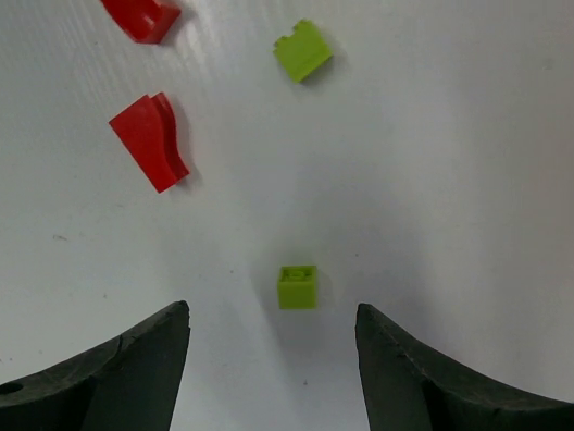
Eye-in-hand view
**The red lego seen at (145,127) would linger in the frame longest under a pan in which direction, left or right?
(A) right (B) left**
B

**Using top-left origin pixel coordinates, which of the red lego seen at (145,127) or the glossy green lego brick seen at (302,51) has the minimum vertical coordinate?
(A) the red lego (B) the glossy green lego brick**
B

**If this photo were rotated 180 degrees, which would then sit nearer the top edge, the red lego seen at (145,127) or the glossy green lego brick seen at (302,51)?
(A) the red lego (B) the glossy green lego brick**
A

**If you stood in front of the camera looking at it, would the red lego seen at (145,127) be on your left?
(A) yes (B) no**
B

